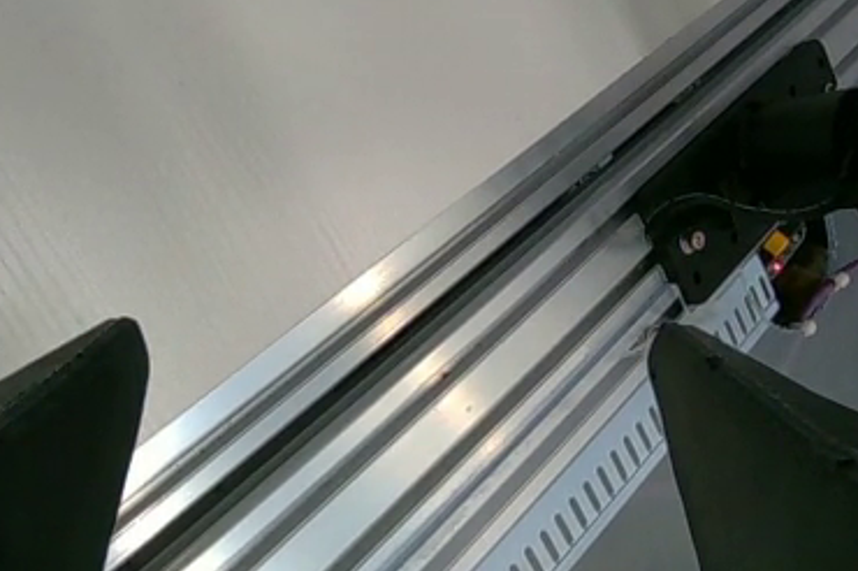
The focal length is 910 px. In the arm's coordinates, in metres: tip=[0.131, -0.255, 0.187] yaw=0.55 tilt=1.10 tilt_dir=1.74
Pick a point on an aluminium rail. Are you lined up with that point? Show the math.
Aluminium rail: pixel (457, 365)
Going straight down, the gripper lands at: (80, 337)
Offset right in the picture ≈ 0.158 m
Offset up in the picture ≈ -0.011 m
Picture right, in the arm's axes = (cos(yaw), sin(yaw)) = (cos(0.55), sin(0.55)) = (0.853, 0.523)
Picture up, in the arm's axes = (-sin(yaw), cos(yaw)) = (-0.523, 0.853)
Move = offset right × picture right + offset up × picture up = 0.158 × (0.853, 0.523) + (-0.011) × (-0.523, 0.853) = (0.141, 0.073) m
Target = tip + move = (0.131, -0.255) + (0.141, 0.073) = (0.272, -0.182) m
Distance to move = √(0.141² + 0.073²) = 0.159 m
Lined up (within 0.02 m)? 0.159 ≥ 0.02, so no
